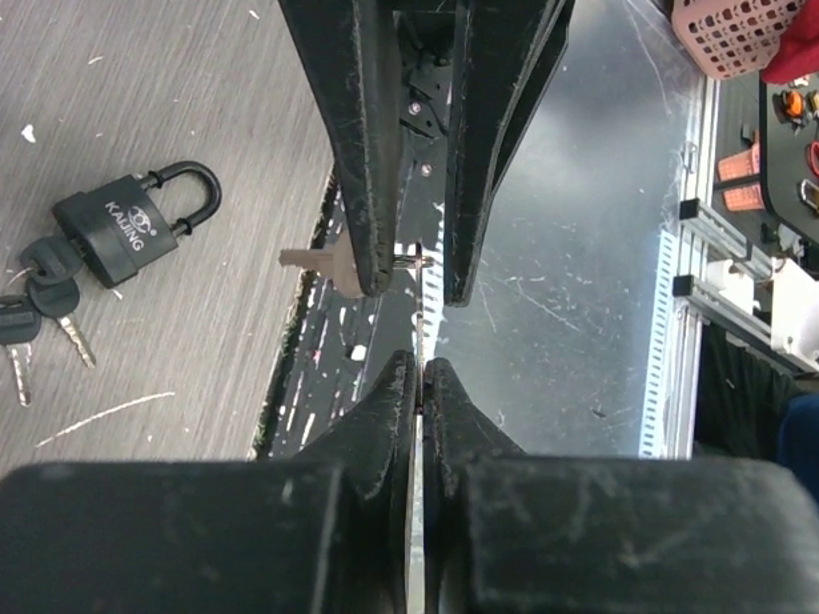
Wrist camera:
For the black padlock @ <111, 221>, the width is 2.0 in.
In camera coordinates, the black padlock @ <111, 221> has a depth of 13.3 in.
